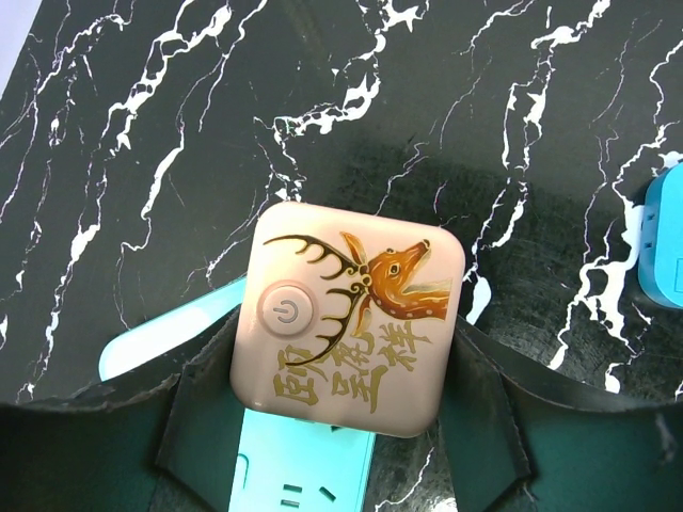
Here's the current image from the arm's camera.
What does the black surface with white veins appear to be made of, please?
Marble or a marble-look material

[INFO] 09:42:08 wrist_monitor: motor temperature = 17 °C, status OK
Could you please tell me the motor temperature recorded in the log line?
17 °C

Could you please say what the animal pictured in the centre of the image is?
A deer with antlers

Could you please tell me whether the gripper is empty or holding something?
The gripper is holding an object between its fingers.

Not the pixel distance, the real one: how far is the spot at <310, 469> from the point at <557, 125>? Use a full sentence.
The vector from the spot at <310, 469> to the point at <557, 125> has a length of 195 millimetres.

